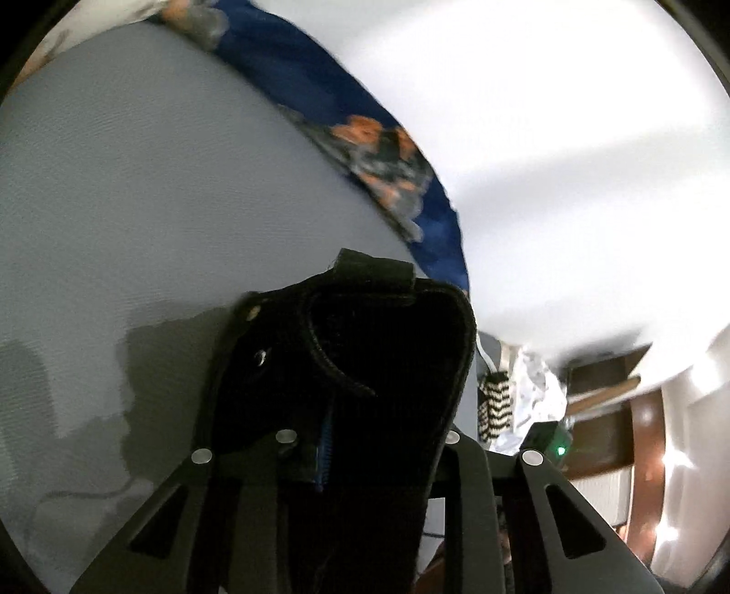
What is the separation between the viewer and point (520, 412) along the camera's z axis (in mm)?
1056

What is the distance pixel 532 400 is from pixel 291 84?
56.75 inches

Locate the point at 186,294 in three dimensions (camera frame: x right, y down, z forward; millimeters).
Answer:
(-150, -12, 200)

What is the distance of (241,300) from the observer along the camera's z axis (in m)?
0.245

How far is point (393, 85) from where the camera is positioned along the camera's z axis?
0.386 meters

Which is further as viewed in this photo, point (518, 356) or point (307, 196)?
point (518, 356)

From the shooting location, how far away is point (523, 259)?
2.396 ft

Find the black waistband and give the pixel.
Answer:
[379,347]

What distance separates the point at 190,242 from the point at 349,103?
31.7cm

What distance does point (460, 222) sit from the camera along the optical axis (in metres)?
0.659

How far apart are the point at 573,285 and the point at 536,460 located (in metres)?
0.998

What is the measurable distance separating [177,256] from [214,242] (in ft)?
0.136

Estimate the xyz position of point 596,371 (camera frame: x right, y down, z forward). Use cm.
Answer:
(137.6, 37.3, 123.4)

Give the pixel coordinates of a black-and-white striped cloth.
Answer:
(495, 407)

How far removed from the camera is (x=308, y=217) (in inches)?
13.87

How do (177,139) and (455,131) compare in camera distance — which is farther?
(455,131)

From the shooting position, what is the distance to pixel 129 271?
0.159 meters

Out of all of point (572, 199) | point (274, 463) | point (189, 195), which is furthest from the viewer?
point (572, 199)

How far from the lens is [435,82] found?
37.2cm
